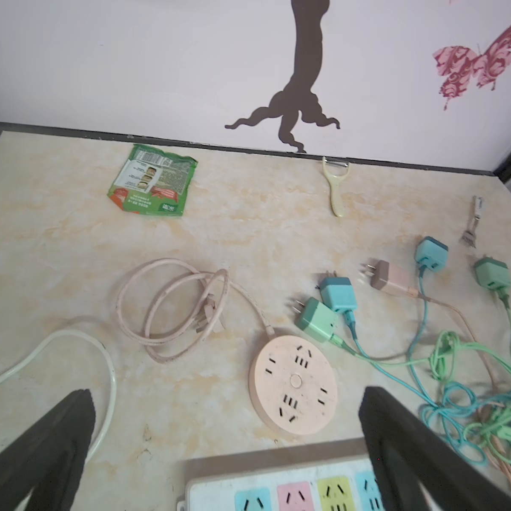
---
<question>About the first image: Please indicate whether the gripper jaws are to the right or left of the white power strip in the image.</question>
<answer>left</answer>
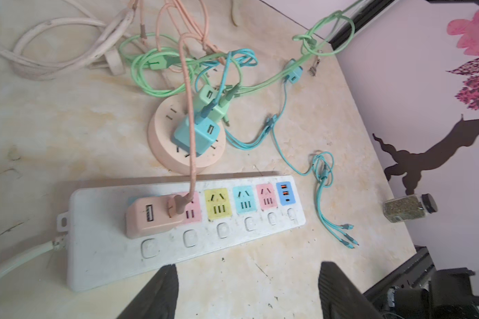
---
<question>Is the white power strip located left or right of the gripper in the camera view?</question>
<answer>left</answer>
